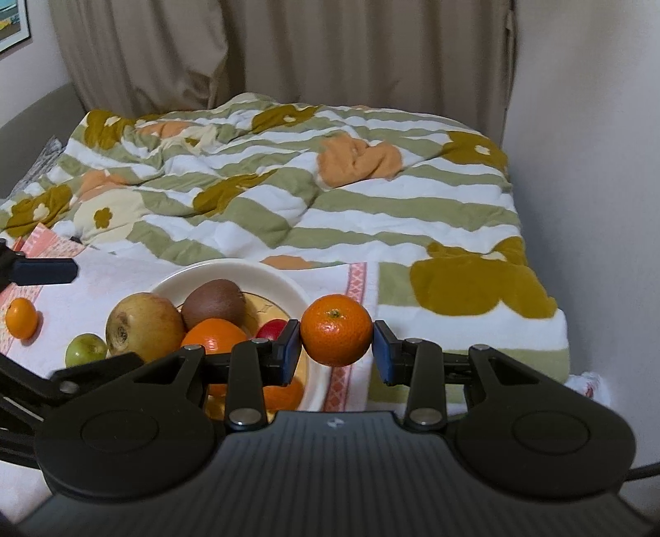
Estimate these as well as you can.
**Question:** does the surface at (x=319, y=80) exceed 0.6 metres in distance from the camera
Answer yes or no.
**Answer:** Yes.

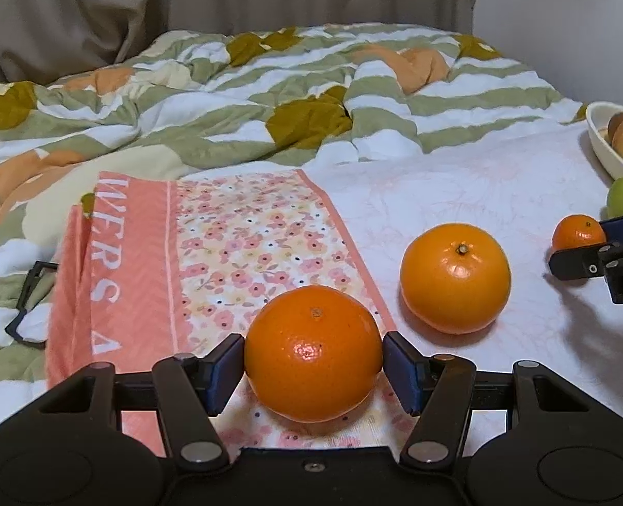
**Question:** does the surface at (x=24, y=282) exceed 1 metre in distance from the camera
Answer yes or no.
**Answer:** No.

